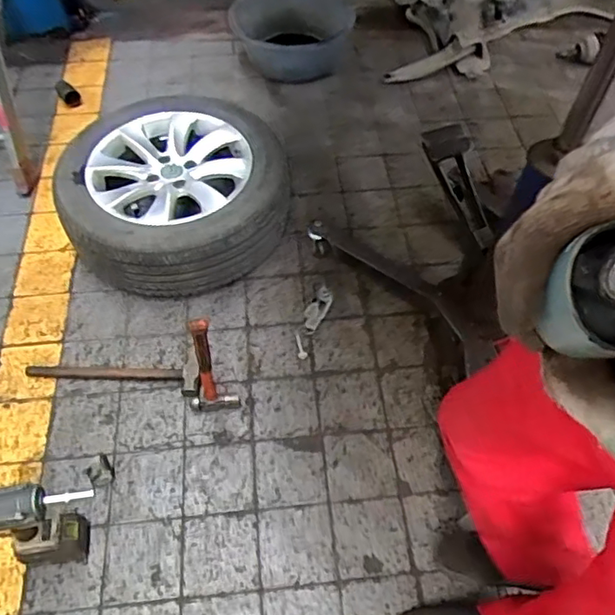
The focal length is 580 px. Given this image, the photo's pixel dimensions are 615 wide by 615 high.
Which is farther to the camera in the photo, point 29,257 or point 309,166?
point 309,166

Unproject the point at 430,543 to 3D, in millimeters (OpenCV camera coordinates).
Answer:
(250, 481, 1181)

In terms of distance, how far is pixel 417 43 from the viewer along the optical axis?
2201 millimetres

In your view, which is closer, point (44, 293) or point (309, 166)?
point (44, 293)

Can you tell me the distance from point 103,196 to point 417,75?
1.22 m

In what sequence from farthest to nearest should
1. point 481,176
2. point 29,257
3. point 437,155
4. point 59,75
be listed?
point 59,75, point 481,176, point 29,257, point 437,155

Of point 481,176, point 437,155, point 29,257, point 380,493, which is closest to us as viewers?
point 380,493

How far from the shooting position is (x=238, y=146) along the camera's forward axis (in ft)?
5.09

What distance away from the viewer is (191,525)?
1.19m

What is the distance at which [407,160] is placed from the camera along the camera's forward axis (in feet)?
6.02

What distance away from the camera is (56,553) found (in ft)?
3.66

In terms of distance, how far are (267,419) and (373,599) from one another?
1.413 feet

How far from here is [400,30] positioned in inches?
86.58

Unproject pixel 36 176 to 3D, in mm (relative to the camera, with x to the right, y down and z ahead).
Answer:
(-798, -385, 1708)

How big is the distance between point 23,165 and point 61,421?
76.9 centimetres

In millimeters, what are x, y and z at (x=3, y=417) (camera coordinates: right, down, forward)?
(-685, 248, 1308)

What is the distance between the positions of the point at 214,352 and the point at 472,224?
31.95 inches

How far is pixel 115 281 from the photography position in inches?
57.71

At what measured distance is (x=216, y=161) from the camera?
152.3cm

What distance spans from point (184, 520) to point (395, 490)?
0.45 metres

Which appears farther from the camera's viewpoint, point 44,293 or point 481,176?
point 481,176

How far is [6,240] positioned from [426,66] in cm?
150.3

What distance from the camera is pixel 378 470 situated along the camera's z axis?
4.151 ft
